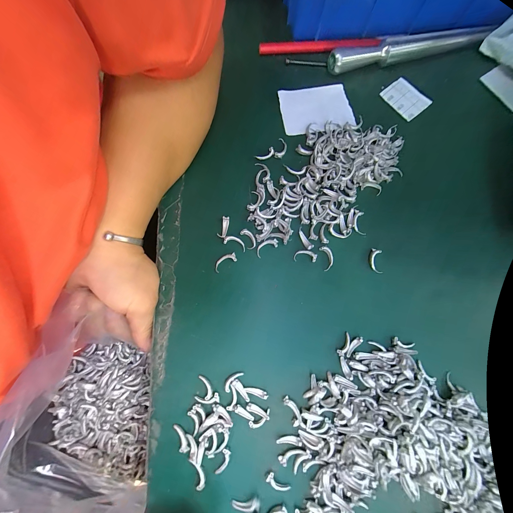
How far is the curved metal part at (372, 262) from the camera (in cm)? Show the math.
Opposite edges: (375, 248), (374, 272)
Physical span ≈ 2.2 cm
Span in pixels = √((375 − 374)² + (272 − 248)²) = 24 px
Focal length ≈ 240 px
Distance = focal length × physical span / span in pixels = 240 × 2.2 / 24 = 22.0 cm
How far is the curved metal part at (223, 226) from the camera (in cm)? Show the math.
Opposite edges: (227, 216), (221, 238)
Physical span ≈ 2.2 cm
Span in pixels = √((227 − 221)² + (238 − 216)²) = 23 px
Distance = focal length × physical span / span in pixels = 240 × 2.2 / 23 = 23.0 cm
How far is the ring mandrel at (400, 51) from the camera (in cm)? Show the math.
Opposite edges: (327, 65), (493, 29)
Physical span ≈ 18.6 cm
Span in pixels = √((493 − 327)² + (65 − 29)²) = 170 px
Distance = focal length × physical span / span in pixels = 240 × 18.6 / 170 = 26.3 cm
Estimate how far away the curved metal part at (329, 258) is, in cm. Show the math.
Opposite edges: (323, 246), (329, 269)
Physical span ≈ 2.2 cm
Span in pixels = √((329 − 323)² + (269 − 246)²) = 24 px
Distance = focal length × physical span / span in pixels = 240 × 2.2 / 24 = 22.0 cm
